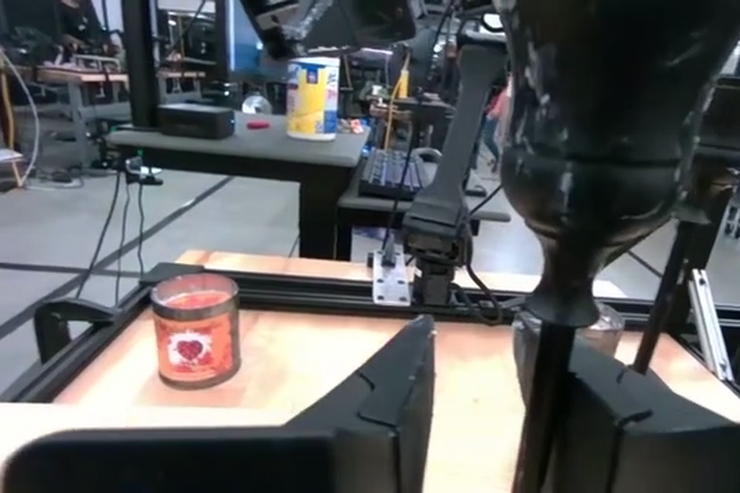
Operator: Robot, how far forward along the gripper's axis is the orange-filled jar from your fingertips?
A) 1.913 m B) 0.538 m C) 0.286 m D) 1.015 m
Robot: C) 0.286 m
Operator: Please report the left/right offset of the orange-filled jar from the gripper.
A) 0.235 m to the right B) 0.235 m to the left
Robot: B) 0.235 m to the left
